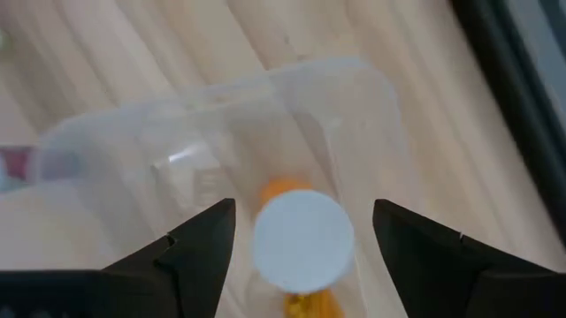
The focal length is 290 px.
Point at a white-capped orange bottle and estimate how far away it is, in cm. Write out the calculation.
Pixel: (303, 240)
Opposite edges: (253, 248), (353, 248)
Apparent size = 353 − 253 = 100 px
Physical size ≈ 4.4 cm
Distance from the camera = focal length × physical size / apparent size = 290 × 4.4 / 100 = 12.8 cm
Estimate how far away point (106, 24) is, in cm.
17.8
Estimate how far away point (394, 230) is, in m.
0.089
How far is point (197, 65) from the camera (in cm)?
18.4
